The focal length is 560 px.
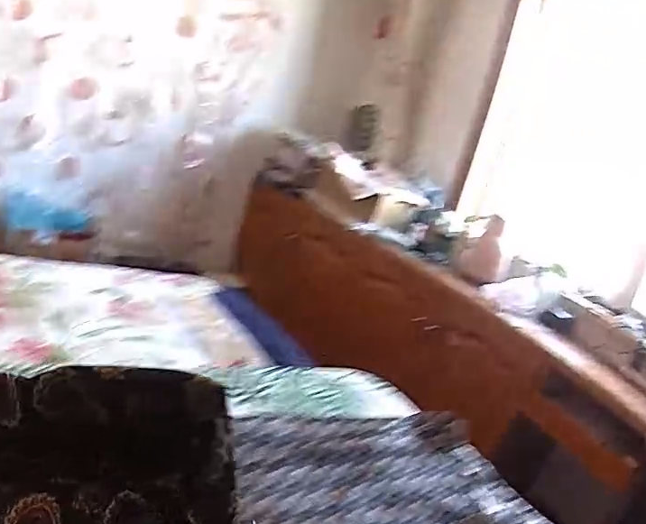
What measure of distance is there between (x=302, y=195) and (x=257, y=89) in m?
0.48

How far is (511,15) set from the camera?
1.91 meters

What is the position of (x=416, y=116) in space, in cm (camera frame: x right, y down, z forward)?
(38.9, -59.9, 220.4)

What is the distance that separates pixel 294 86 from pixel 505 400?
1509 mm

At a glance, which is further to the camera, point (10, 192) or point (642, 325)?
point (10, 192)

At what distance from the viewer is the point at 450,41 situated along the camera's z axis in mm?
2104

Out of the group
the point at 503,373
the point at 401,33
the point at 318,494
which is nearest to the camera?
the point at 318,494

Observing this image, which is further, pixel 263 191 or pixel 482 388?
pixel 263 191

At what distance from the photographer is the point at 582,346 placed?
150.0 centimetres

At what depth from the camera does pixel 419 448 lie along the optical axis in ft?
1.45

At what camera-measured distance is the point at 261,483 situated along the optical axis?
343 millimetres

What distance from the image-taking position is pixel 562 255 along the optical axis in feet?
5.84

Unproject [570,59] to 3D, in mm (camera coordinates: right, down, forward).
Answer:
(923, -785, 1824)

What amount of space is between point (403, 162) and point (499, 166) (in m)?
0.39

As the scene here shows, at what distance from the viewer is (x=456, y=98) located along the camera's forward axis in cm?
207.4

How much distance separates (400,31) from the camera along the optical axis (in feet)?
7.10

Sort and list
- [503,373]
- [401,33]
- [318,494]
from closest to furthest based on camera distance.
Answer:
[318,494] < [503,373] < [401,33]

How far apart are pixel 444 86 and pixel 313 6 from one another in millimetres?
613

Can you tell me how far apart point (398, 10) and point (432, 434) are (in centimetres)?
209.4

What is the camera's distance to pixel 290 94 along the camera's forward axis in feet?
7.39

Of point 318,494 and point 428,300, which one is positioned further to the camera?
point 428,300

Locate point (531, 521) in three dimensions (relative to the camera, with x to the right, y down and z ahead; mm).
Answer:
(176, 193, 389)

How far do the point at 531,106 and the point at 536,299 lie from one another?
0.80m
